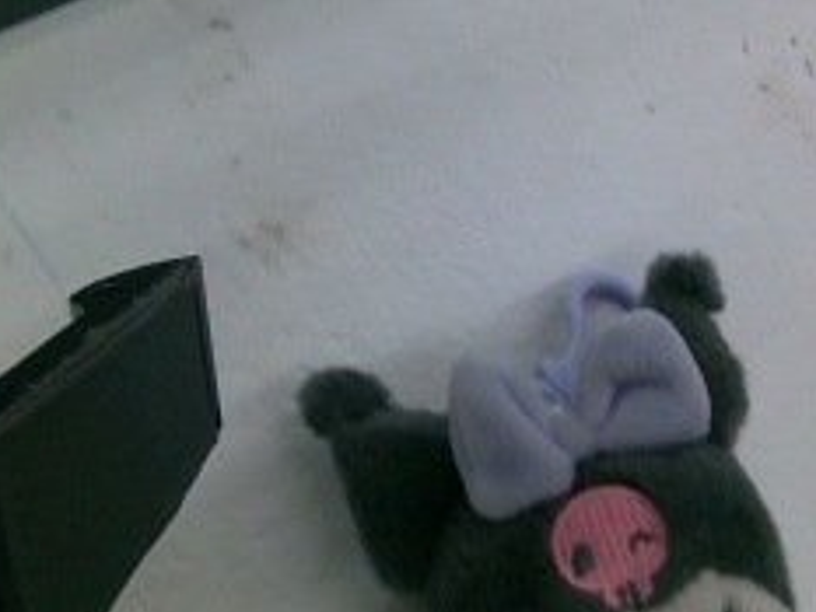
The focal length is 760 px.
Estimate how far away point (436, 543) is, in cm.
13.9
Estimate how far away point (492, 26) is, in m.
0.201
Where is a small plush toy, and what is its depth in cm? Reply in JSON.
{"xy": [558, 508], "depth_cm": 12.8}
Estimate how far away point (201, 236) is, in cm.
17.0
